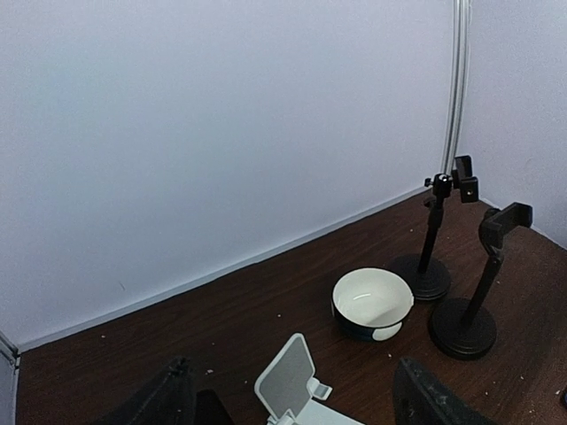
Teleop check — nudging the hand 20 cm forward, would it still be short of the white folding plastic phone stand near (286, 387)? Return a boolean.
=> false
In the tool frame, what is the left/right and up/down move toward the white folding plastic phone stand near (286, 387)? (Unit: cm)
=> left by 0.6 cm; down by 13.6 cm
Distance of the black folding stand near (462, 325) from the lens? (Unit: cm)
=> 37.4 cm
Must the jaws be moved left so they line up with the black folding stand near (462, 325)? Return a boolean.
=> false
